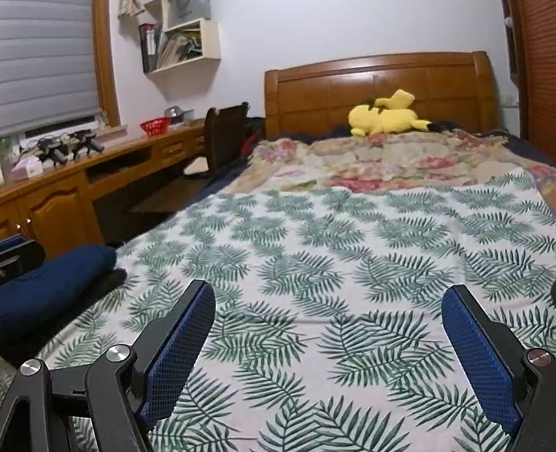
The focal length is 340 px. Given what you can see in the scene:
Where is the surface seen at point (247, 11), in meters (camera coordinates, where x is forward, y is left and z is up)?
(2.022, 0.265, 1.476)

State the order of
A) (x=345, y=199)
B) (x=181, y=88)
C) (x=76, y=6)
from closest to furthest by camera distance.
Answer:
(x=345, y=199) < (x=76, y=6) < (x=181, y=88)

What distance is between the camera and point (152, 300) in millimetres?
645

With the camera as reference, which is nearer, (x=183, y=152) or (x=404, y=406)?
(x=404, y=406)

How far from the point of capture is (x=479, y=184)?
946mm

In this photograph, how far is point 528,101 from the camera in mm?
1321

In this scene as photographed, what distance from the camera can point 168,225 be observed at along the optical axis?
3.592 feet

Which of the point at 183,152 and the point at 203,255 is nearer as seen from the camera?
the point at 203,255

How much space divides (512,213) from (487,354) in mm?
812

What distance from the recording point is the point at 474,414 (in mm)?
275

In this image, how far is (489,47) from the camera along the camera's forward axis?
1.61 m

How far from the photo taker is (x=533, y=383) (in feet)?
0.20

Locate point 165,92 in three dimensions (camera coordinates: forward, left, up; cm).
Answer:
(242.5, 91.5, 101.8)

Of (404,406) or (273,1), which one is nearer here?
(404,406)

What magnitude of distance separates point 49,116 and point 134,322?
1.62m

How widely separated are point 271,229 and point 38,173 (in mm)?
1065

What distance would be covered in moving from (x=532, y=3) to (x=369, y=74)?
3.576 ft

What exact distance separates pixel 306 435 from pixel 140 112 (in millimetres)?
2372

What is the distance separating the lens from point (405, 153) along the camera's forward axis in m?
1.51

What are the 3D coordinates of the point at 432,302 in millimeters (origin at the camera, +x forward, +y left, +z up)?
(496, -244, -129)

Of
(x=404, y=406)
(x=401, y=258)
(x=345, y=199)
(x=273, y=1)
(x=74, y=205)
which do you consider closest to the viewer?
(x=404, y=406)

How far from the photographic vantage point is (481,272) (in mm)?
536

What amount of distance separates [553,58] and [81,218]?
2.16 m
